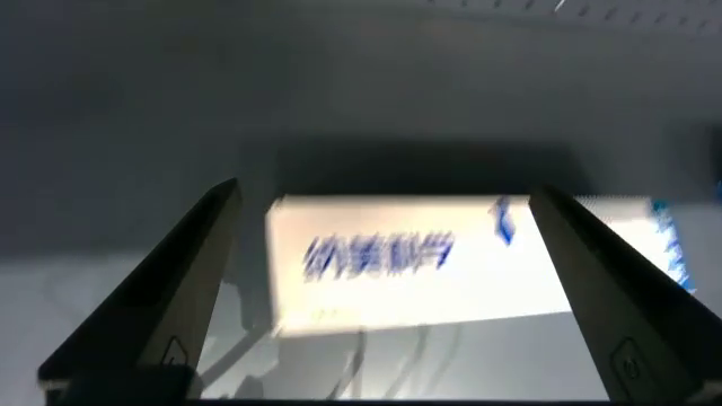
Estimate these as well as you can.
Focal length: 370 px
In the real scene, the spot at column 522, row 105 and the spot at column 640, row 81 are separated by 126 mm, point to point.
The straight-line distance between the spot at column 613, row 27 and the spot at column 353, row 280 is 330 mm.
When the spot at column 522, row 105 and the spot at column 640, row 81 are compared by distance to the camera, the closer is the spot at column 522, row 105.
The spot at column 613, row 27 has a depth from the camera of 316 mm.
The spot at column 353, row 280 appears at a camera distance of 152 mm.
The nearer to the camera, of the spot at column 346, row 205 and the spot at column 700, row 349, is the spot at column 700, row 349.
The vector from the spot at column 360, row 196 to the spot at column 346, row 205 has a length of 49 mm.
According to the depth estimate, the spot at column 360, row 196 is 211 mm from the camera.
